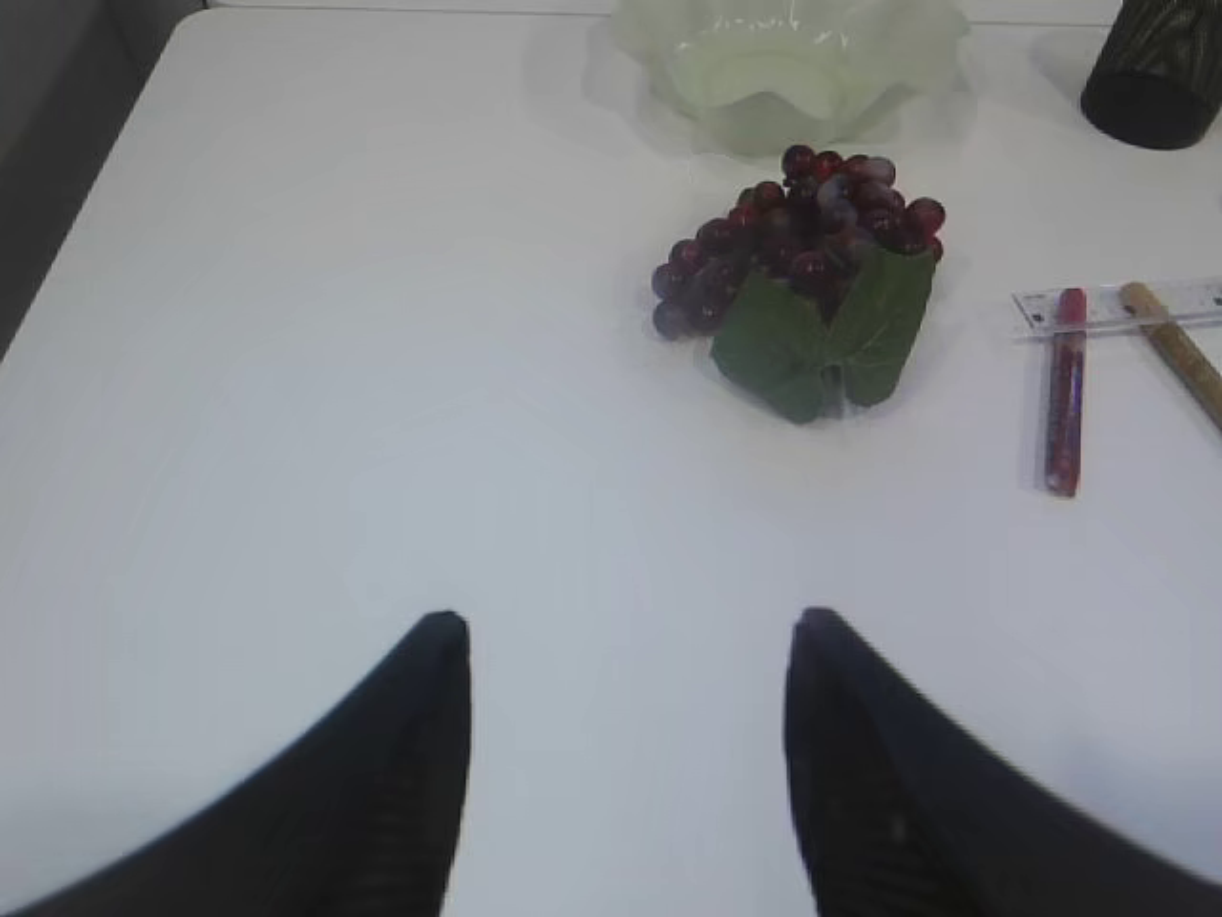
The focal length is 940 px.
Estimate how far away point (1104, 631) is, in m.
0.39
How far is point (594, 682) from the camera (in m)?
0.36
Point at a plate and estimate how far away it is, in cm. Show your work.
Location: (787, 58)
Opposite edges: (648, 79), (951, 79)
Apparent span = 951 − 648 = 303 px
True span ≈ 18.8 cm
Distance from the camera = focal length × true span / apparent span = 940 × 18.8 / 303 = 58.3 cm
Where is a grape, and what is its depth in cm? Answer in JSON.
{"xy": [802, 237], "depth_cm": 47.6}
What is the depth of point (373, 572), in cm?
39.3
